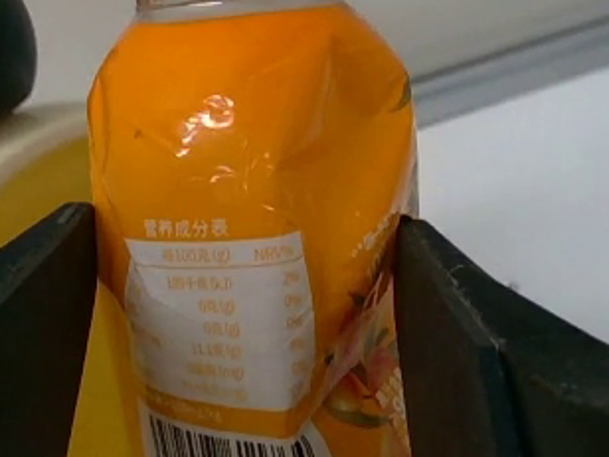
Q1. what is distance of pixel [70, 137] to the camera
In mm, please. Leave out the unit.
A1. 241

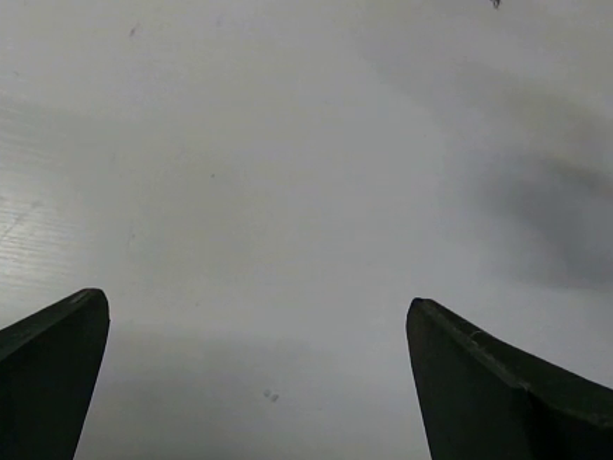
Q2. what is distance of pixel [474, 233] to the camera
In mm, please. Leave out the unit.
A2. 390

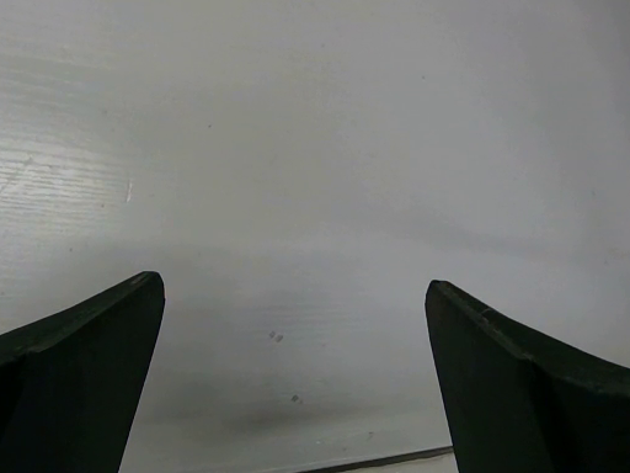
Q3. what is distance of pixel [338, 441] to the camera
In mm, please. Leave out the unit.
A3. 303

